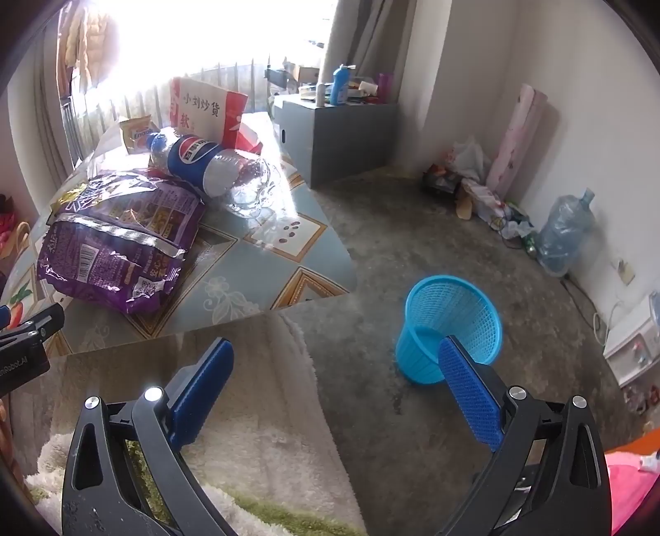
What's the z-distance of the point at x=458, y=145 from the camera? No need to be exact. 121 cm.
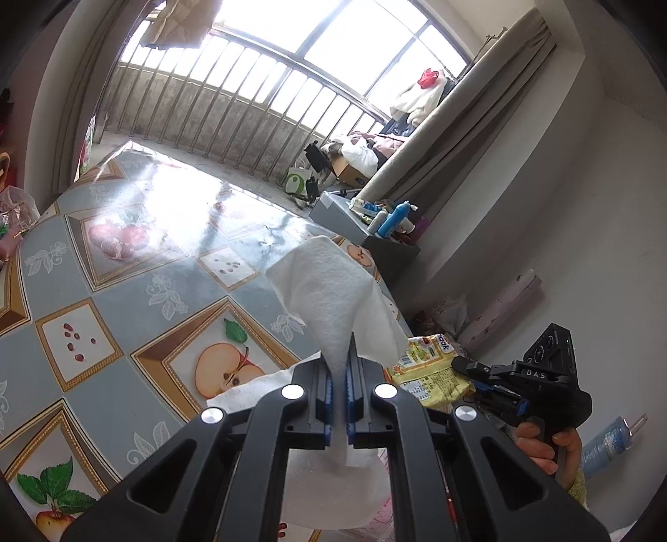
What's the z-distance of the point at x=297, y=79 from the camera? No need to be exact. 157 cm.
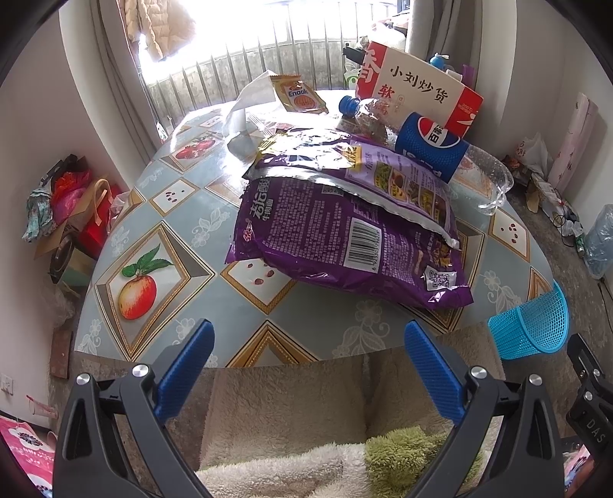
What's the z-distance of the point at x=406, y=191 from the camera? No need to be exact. 21 cm.
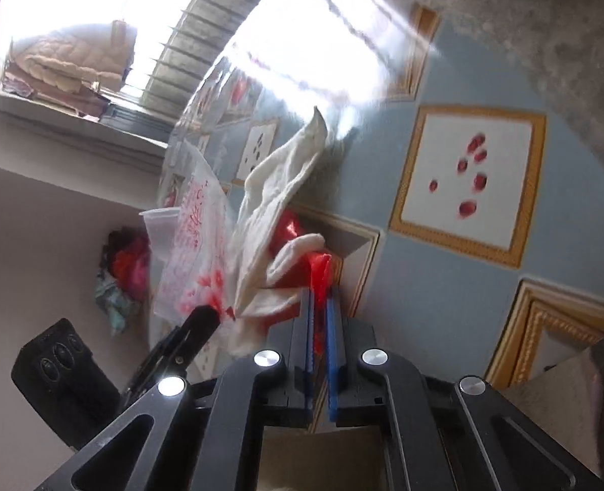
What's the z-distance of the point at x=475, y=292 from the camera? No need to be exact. 9 cm.
